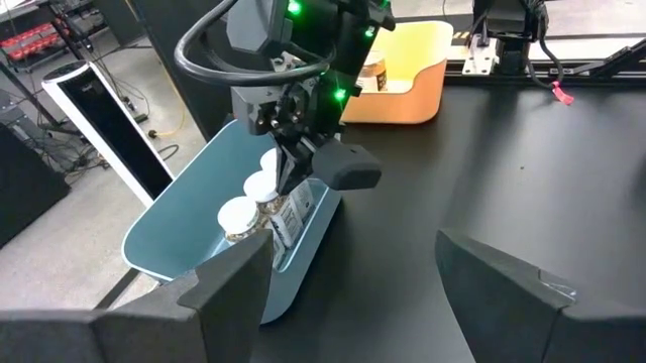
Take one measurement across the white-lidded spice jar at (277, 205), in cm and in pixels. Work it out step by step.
Real size ≈ 3.8 cm
Edges: (265, 215), (290, 197)
Apparent size = √((290 - 265)² + (215 - 197)²) = 31 px
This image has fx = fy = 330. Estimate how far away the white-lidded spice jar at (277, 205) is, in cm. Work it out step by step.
Distance from the camera = focal length · real size / apparent size = 330 · 3.8 / 31 = 40.5 cm
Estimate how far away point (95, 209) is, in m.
2.152
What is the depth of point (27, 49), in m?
3.276
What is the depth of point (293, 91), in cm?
28.9
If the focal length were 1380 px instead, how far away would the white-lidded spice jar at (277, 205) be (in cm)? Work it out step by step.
Distance from the camera = focal length · real size / apparent size = 1380 · 3.8 / 31 = 169.2 cm
